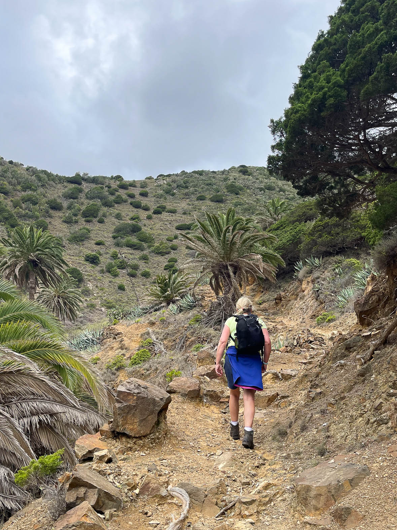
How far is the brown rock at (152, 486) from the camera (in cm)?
393.4
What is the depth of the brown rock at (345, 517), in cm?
298.4
